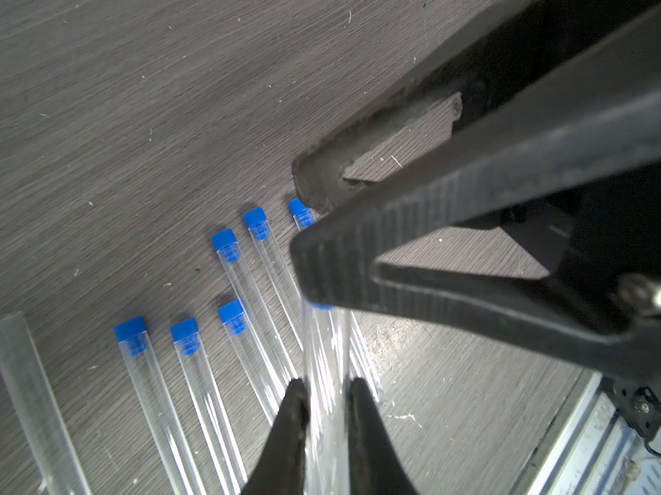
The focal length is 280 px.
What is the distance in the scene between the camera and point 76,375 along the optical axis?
0.16 meters

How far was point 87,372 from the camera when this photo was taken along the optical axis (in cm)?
16.6

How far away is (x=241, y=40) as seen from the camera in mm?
222

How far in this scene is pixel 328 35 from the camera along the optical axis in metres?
0.25

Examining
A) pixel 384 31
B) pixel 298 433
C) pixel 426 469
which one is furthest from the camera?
pixel 384 31

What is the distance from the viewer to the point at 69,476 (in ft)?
0.52

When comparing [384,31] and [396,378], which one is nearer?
[396,378]

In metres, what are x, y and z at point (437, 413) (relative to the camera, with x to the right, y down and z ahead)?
(0.089, 0.130, 0.239)

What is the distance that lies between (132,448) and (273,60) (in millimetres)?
282

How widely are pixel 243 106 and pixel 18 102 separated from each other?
5.68 inches

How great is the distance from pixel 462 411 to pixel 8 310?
33.2 centimetres

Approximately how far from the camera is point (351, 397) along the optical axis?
82 millimetres

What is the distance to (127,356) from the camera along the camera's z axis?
6.81 inches

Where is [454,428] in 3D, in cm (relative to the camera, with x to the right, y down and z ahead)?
(10.4, 14.3, 24.3)

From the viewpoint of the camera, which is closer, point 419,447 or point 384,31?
point 419,447

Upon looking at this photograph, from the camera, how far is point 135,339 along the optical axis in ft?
0.57

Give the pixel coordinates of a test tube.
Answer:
(324, 365)

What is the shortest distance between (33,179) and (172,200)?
0.08 m
